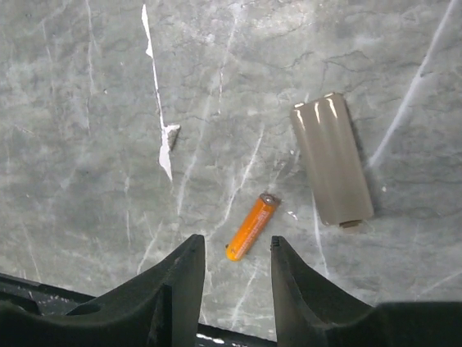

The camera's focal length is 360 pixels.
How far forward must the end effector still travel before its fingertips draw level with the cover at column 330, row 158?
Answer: 3.1 cm ahead.
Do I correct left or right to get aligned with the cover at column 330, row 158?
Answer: Right, I think.
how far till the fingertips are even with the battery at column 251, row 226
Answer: Estimated 2.5 cm.
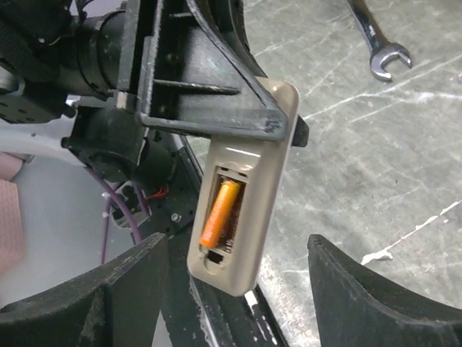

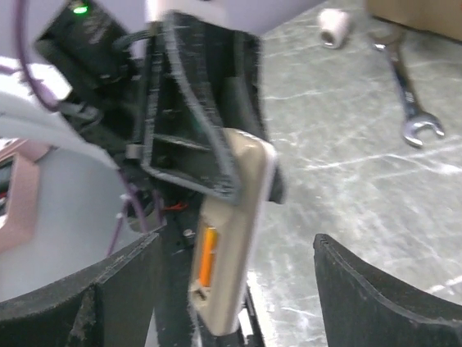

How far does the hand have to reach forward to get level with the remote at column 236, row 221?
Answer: Looks like 3.9 cm.
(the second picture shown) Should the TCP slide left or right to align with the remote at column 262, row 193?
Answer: It's right for the remote at column 262, row 193.
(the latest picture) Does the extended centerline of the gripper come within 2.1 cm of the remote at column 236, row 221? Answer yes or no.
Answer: no
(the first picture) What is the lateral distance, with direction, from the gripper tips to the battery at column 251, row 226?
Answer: Estimate: 0.7 cm right.
